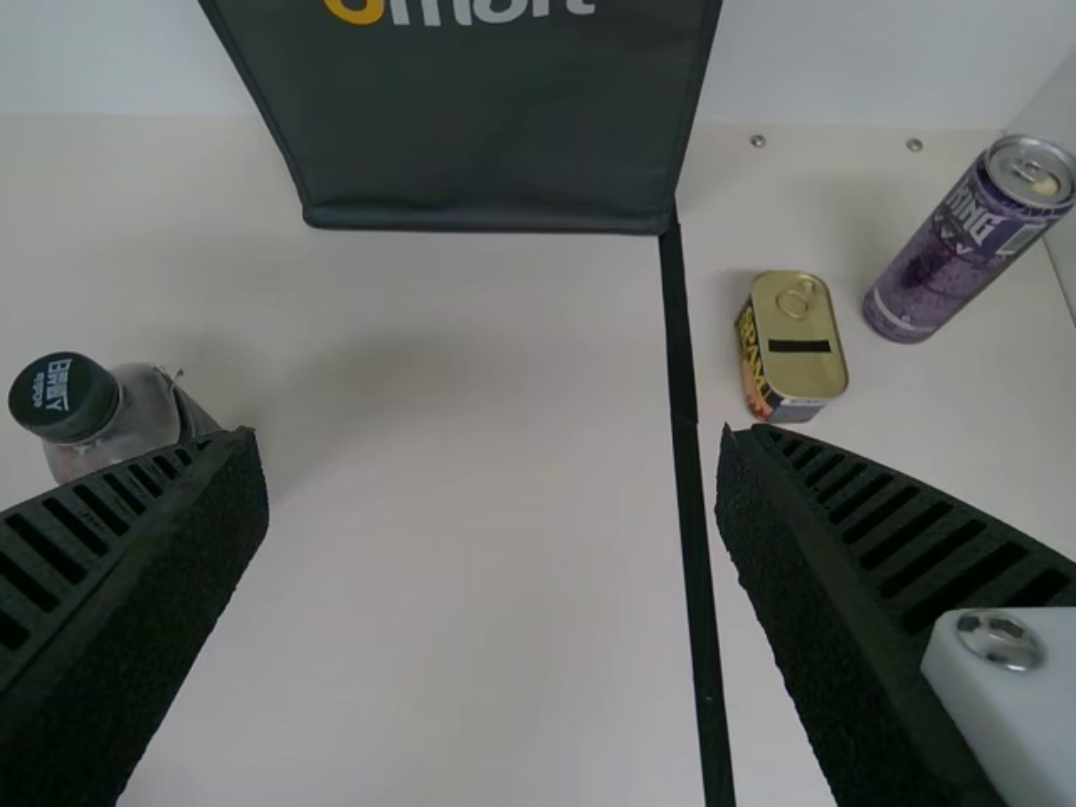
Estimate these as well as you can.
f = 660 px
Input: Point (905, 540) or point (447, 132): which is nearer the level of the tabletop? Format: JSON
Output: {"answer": "point (447, 132)"}
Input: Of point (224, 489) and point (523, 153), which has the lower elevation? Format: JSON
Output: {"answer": "point (523, 153)"}
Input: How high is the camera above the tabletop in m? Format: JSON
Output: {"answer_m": 0.432}
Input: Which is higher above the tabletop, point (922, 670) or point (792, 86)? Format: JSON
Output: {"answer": "point (922, 670)"}
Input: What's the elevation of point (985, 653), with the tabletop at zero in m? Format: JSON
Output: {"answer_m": 0.368}
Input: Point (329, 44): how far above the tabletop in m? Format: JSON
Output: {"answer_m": 0.167}
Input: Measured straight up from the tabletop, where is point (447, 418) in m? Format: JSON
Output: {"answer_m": 0.000}
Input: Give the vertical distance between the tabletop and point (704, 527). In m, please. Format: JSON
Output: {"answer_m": 0.000}
